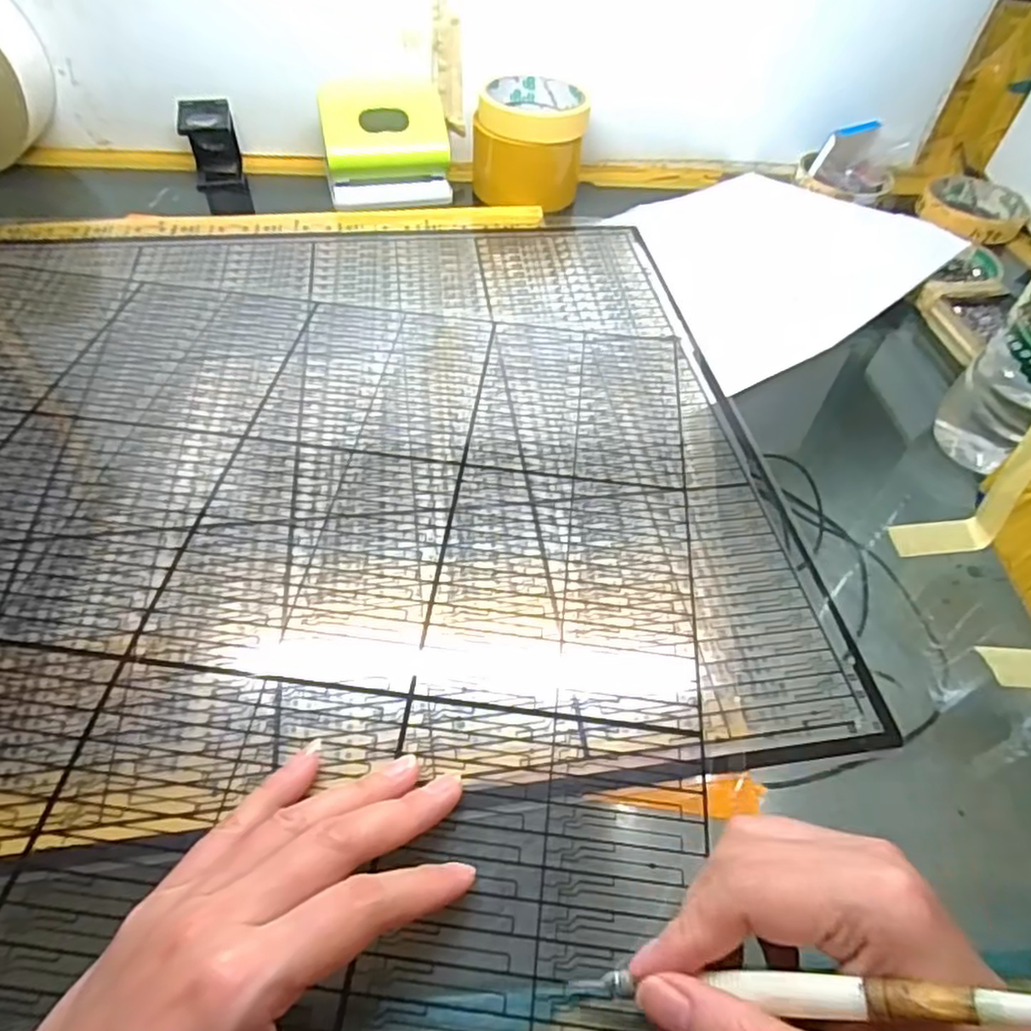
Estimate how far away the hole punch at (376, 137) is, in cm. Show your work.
Edges: (322, 142), (450, 142)
True size ≈ 10.3 cm
Apparent size = 450 - 322 = 128 px
Focal length ≈ 660 px
Distance = focal length · true size / apparent size = 660 · 10.3 / 128 = 53.1 cm
